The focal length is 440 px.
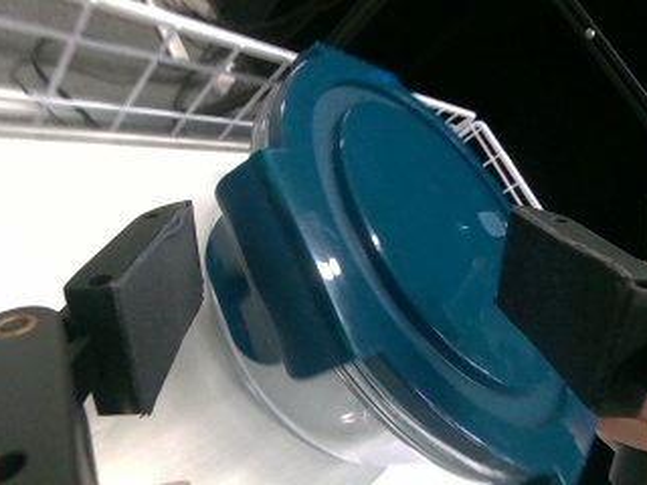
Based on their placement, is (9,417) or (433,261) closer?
(9,417)

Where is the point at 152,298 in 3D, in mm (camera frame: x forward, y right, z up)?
(85, -33, -11)

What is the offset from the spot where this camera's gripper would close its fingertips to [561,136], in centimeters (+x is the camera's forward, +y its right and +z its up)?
(50.3, 32.8, 14.4)

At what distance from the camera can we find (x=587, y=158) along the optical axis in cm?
60.0

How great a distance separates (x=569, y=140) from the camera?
607 mm

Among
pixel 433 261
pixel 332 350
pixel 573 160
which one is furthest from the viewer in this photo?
pixel 573 160

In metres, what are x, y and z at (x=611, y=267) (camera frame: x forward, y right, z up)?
(0.079, 0.052, -0.005)

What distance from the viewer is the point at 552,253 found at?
0.10 meters

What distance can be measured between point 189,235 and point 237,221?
0.06 m

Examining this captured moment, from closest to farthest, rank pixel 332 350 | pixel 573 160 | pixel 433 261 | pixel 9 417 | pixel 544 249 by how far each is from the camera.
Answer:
pixel 9 417 < pixel 544 249 < pixel 332 350 < pixel 433 261 < pixel 573 160

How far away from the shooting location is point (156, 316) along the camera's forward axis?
3.41 inches

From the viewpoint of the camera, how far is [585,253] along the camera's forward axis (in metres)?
0.09

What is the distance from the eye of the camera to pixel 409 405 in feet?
0.47

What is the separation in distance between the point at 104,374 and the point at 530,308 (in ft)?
0.30

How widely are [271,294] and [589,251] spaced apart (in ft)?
0.32

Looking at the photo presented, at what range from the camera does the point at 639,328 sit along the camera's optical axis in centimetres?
7.7

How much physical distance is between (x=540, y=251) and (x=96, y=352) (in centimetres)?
9.3

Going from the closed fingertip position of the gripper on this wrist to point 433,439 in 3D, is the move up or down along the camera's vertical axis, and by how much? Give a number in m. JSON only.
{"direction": "down", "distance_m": 0.070}

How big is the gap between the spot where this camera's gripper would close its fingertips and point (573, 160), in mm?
617

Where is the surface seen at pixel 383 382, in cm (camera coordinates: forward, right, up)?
(14.3, 1.9, -4.6)

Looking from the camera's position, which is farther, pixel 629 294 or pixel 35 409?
pixel 629 294

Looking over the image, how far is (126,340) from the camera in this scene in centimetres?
7.5

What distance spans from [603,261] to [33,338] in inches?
3.86

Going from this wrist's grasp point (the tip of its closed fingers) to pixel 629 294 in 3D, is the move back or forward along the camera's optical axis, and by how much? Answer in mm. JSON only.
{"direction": "back", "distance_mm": 33}

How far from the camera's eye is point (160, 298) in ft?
0.29

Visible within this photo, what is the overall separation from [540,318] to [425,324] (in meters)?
0.06

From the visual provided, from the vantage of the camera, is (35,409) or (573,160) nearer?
(35,409)
